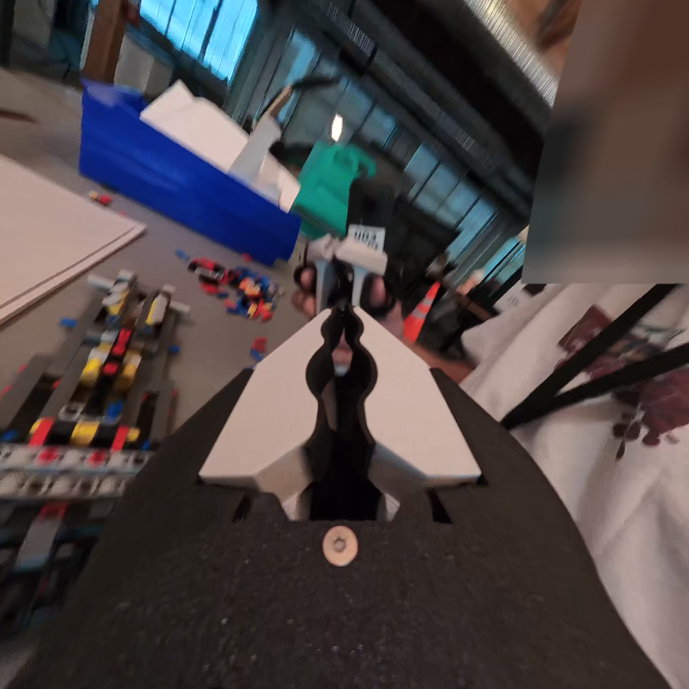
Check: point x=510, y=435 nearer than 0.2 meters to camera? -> Yes
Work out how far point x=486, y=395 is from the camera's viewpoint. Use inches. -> 12.2
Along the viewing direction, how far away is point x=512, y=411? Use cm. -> 27.5
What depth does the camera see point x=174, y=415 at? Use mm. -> 197
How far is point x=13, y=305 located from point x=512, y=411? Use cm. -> 39.2
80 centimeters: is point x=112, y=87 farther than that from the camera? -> No
